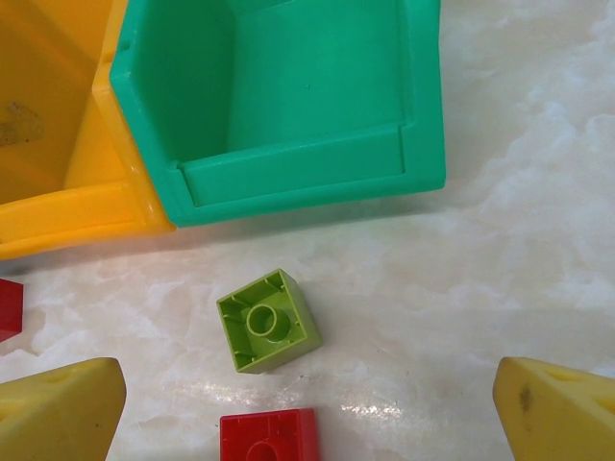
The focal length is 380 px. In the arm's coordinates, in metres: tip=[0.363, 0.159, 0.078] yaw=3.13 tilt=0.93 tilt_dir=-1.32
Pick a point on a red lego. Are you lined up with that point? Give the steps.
Red lego: at (276, 436)
Where the gripper would land if lowered vertically: (363, 389)
Error right in the image ≈ -0.029 m
Error up in the image ≈ -0.016 m
Image right, in the arm's axes = (cos(yaw), sin(yaw)) = (cos(3.13), sin(3.13)) = (-1.000, 0.012)
Image up, in the arm's axes = (-sin(yaw), cos(yaw)) = (-0.012, -1.000)
Move = error right × image right + error up × image up = -0.029 × (-1.000, 0.012) + (-0.016) × (-0.012, -1.000) = (0.029, 0.016) m
Goal = tip + move = (0.363, 0.159) + (0.029, 0.016) = (0.392, 0.175) m
Distance to move = √(0.029² + 0.016²) = 0.033 m
Lined up (within 0.02 m)? 0.033 ≥ 0.02, so no
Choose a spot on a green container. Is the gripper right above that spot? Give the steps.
Green container: at (265, 106)
Where the gripper would land if lowered vertically: (363, 389)
Error right in the image ≈ -0.046 m
Error up in the image ≈ 0.154 m
Image right, in the arm's axes = (cos(yaw), sin(yaw)) = (cos(3.13), sin(3.13)) = (-1.000, 0.012)
Image up, in the arm's axes = (-sin(yaw), cos(yaw)) = (-0.012, -1.000)
Move = error right × image right + error up × image up = -0.046 × (-1.000, 0.012) + 0.154 × (-0.012, -1.000) = (0.044, -0.155) m
Goal = tip + move = (0.363, 0.159) + (0.044, -0.155) = (0.407, 0.004) m
Distance to move = √(0.044² + (-0.155)²) = 0.161 m
Lined up (within 0.02 m)? 0.161 ≥ 0.02, so no
